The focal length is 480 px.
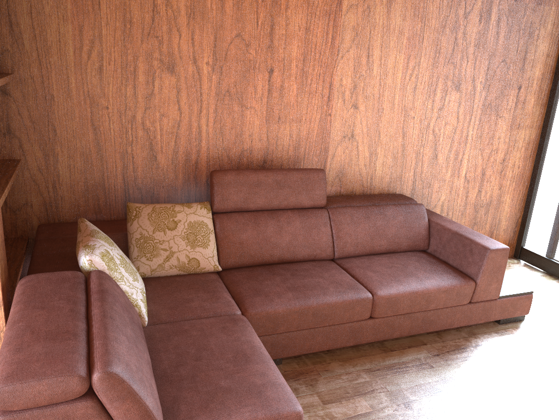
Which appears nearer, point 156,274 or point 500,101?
point 156,274

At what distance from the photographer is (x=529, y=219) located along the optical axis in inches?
140

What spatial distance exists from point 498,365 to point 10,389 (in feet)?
6.71

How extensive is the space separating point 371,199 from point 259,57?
103 centimetres

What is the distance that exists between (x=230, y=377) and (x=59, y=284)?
2.05 feet

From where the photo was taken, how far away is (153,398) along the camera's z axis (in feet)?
4.27

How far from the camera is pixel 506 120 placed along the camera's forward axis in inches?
128

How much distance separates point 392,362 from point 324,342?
0.34 meters

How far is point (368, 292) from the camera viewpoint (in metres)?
2.25

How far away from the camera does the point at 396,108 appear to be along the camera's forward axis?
291cm

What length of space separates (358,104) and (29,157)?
5.71ft

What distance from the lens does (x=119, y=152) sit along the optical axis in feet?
7.81

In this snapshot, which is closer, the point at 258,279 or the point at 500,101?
the point at 258,279

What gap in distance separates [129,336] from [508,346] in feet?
6.28

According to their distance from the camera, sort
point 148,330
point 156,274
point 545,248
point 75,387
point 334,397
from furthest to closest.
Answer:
point 545,248 → point 156,274 → point 334,397 → point 148,330 → point 75,387

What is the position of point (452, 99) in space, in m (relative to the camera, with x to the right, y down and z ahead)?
(1.04, -0.71, 3.04)

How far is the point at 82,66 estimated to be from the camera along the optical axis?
86.8 inches

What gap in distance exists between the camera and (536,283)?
325cm

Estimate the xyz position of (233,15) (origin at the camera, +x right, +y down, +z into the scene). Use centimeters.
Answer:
(-26, -97, 239)

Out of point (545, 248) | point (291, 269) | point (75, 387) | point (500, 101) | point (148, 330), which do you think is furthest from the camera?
point (545, 248)

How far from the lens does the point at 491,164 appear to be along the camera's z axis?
131 inches

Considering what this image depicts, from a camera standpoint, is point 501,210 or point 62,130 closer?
point 62,130

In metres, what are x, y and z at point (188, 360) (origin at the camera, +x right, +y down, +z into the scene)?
(-0.33, 0.49, 1.62)
